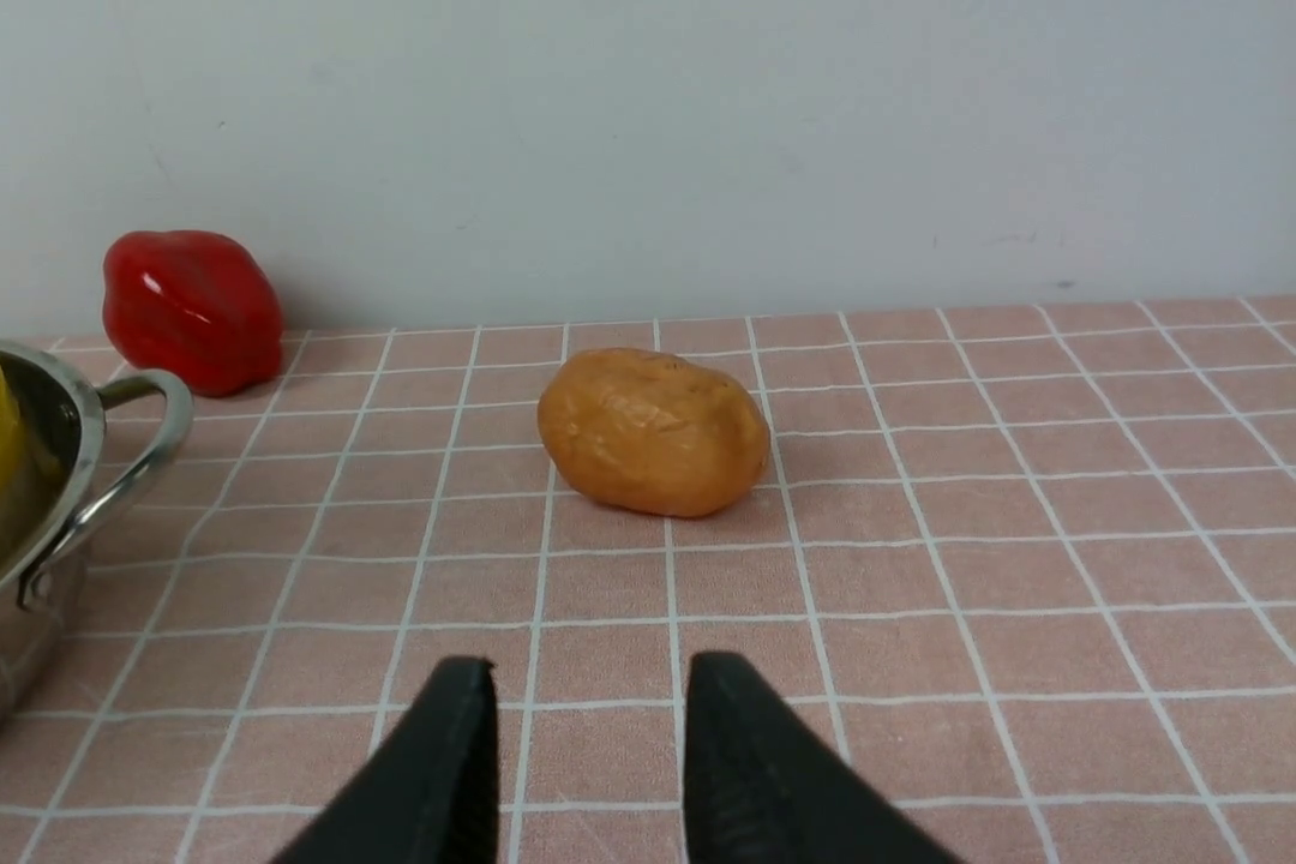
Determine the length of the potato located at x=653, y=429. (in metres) 0.090 m
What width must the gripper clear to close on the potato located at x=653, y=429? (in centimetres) 6.0 cm
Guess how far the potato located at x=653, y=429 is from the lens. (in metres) 0.390 m
